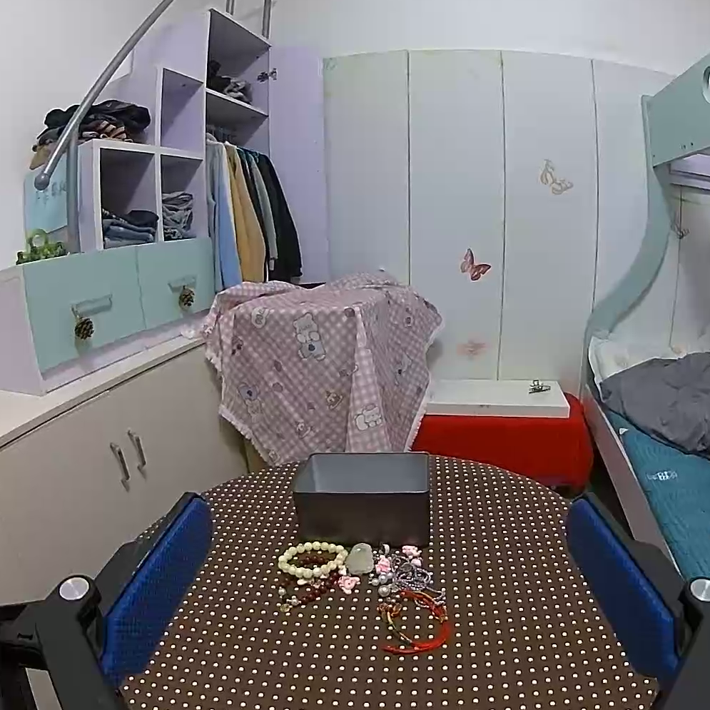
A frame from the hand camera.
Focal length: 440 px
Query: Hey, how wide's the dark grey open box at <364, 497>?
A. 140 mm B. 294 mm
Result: A
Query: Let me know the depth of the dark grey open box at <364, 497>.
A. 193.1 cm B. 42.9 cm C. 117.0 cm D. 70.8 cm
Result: B
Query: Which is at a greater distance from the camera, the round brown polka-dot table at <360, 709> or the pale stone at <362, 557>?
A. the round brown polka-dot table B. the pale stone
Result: B
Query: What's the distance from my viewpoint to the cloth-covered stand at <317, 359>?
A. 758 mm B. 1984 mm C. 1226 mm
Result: C
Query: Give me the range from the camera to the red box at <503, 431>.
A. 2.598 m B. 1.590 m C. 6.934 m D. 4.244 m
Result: B
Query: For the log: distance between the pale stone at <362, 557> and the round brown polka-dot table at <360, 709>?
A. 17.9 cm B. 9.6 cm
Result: A
